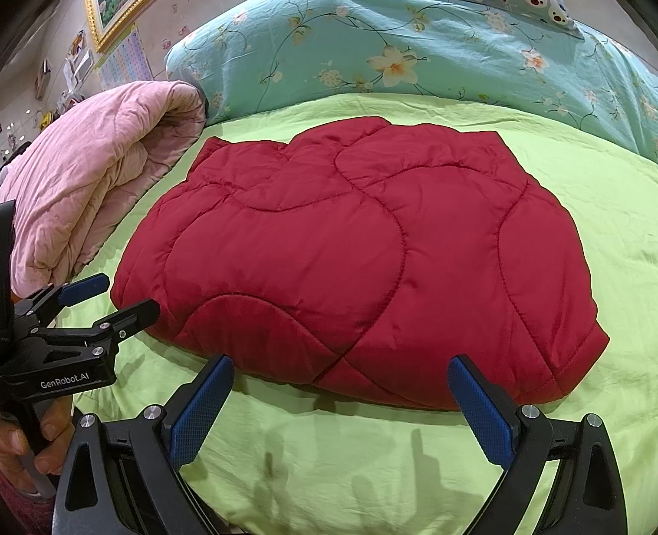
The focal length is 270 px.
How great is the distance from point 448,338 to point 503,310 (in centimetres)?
3.6

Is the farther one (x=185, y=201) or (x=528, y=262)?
(x=185, y=201)

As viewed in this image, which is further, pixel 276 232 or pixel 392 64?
pixel 392 64

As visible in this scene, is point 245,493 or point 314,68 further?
point 314,68

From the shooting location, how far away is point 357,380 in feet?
0.478

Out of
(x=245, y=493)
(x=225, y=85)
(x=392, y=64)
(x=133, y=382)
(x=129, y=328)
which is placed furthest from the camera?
(x=225, y=85)

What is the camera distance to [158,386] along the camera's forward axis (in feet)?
0.722

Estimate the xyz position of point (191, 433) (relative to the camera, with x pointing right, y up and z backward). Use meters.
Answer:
(-0.045, -0.053, -0.066)

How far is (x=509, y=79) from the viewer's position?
0.360 meters

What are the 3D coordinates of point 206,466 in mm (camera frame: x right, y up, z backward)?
(-104, -164, -160)

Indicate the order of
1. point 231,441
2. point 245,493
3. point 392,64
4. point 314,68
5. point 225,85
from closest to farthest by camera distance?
1. point 245,493
2. point 231,441
3. point 392,64
4. point 314,68
5. point 225,85

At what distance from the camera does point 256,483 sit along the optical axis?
14.8cm

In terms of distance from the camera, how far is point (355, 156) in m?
0.235

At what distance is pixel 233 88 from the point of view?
57.0cm

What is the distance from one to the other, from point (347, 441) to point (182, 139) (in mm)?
832

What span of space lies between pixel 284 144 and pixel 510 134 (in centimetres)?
42.8

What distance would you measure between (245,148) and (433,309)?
31.4 centimetres

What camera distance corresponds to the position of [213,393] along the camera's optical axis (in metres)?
0.087

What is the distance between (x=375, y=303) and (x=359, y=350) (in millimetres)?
27

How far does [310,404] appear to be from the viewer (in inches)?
7.32

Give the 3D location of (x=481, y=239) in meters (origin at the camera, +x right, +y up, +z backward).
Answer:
(0.093, 0.018, -0.145)

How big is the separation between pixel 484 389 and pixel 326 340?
0.091m

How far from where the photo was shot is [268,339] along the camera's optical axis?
0.526 feet
